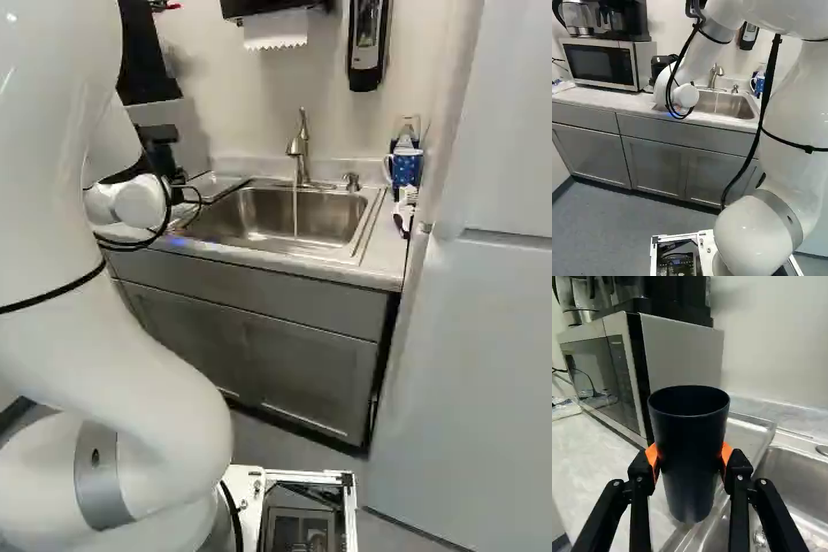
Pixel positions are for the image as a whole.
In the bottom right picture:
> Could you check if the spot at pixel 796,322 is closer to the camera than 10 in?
no
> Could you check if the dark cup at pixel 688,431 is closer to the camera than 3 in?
no
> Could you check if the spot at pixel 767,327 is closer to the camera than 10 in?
no
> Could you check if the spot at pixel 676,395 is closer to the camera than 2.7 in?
no
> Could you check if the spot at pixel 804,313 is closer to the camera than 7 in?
no
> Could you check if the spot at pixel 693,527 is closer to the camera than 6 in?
no
